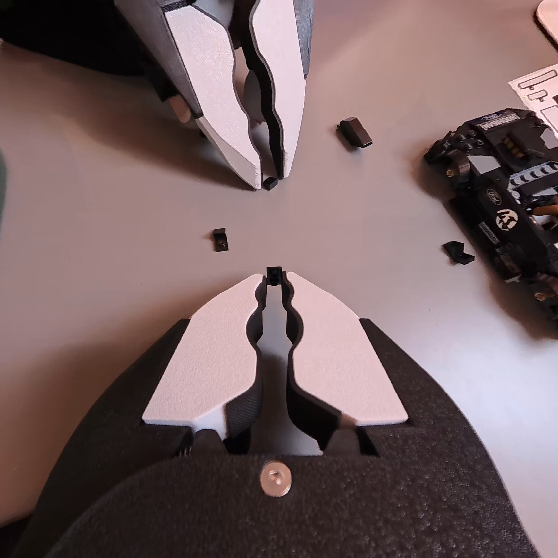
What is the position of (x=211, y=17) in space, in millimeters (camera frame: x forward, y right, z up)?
(134, -33, 124)

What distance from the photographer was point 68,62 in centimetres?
23.2

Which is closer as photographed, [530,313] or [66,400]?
[66,400]

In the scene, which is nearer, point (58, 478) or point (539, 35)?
point (58, 478)

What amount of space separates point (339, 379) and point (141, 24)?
16.9cm

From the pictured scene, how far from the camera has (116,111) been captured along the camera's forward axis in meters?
0.21

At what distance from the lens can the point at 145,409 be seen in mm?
64

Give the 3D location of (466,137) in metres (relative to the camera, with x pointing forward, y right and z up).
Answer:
(0.182, 0.123, 0.092)

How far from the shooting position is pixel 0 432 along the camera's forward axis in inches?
5.26

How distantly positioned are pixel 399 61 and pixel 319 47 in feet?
0.24

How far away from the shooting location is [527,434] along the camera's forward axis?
0.468 ft

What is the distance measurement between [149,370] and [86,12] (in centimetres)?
30.6

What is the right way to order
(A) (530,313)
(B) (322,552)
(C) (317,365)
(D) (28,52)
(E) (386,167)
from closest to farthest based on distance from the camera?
(B) (322,552) → (C) (317,365) → (A) (530,313) → (E) (386,167) → (D) (28,52)

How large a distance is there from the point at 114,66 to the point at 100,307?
20.2 centimetres

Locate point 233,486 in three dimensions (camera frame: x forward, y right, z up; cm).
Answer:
(4.6, -0.8, -3.8)

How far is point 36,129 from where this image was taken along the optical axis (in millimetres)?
206

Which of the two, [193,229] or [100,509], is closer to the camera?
[100,509]

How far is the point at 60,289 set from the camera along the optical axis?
16.3 centimetres

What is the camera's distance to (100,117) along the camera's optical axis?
21.2 cm

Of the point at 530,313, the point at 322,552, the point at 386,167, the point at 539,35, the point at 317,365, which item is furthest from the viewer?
the point at 539,35

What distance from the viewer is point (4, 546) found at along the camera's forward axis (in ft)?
0.35

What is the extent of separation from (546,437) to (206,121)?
0.26 metres

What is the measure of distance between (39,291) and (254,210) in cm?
14.5
